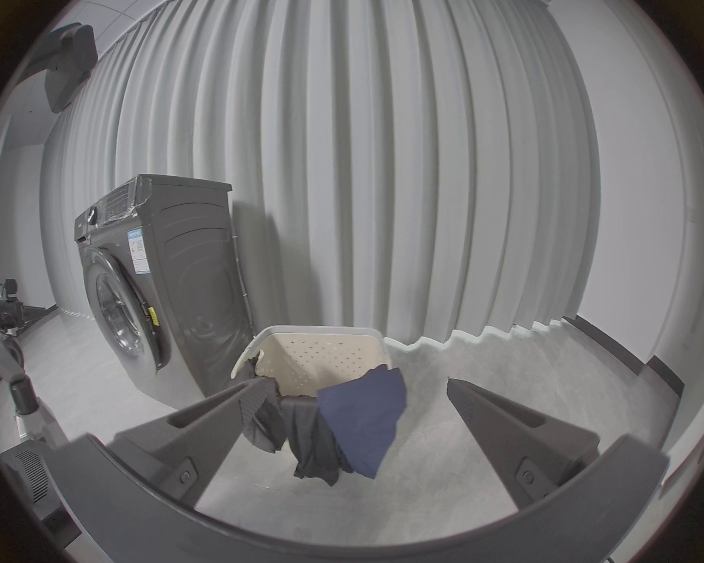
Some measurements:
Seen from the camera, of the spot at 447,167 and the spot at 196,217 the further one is the spot at 447,167.
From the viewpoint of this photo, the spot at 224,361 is sixty-one centimetres away.
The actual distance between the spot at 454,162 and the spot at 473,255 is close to forty-seven centimetres.
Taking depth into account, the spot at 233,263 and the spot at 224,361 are thirty-seven centimetres apart.
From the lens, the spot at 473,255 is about ninety-two centimetres away.
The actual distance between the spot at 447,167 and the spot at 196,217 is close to one hundred centimetres.
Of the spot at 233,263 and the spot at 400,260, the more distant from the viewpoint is the spot at 400,260.
